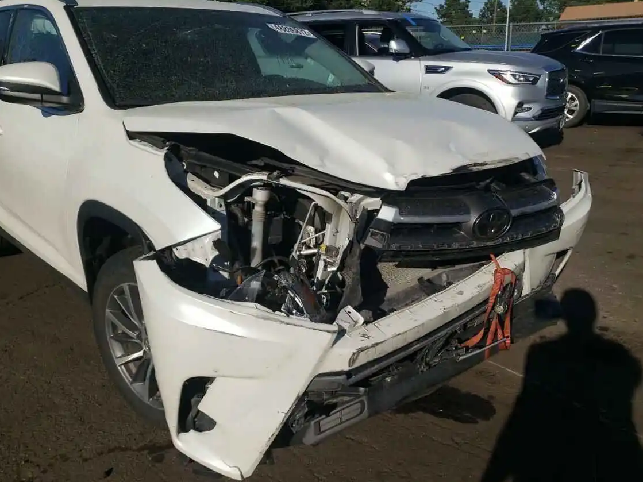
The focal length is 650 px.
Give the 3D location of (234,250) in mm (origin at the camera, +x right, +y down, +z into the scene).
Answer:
(-343, 39, 2566)

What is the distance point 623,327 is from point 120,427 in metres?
2.98

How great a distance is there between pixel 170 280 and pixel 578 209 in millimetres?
2013

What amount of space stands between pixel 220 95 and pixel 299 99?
0.43 m

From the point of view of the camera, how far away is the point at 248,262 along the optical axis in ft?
8.56

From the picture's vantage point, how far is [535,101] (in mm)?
8919

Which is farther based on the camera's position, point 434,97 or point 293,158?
point 434,97

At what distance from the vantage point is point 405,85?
9.44 meters

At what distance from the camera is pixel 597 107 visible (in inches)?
460

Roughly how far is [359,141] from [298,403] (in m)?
1.03

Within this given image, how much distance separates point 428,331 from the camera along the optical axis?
2.42 metres

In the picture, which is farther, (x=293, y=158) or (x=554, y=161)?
(x=554, y=161)

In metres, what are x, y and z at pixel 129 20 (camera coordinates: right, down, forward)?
(-1.05, -1.20, 3.55)

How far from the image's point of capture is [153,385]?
2.78 m

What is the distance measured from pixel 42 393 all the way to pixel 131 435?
65cm

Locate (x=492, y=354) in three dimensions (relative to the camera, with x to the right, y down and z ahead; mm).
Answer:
(739, 493, 2809)

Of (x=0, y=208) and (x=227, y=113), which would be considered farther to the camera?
(x=0, y=208)

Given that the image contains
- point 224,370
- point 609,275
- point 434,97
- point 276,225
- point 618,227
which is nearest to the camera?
point 224,370

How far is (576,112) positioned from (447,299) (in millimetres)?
10535

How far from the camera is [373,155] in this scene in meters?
2.47

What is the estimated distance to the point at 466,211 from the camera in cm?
248

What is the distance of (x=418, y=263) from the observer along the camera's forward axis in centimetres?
254

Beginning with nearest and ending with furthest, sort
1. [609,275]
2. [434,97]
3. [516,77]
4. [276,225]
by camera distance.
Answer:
1. [276,225]
2. [434,97]
3. [609,275]
4. [516,77]
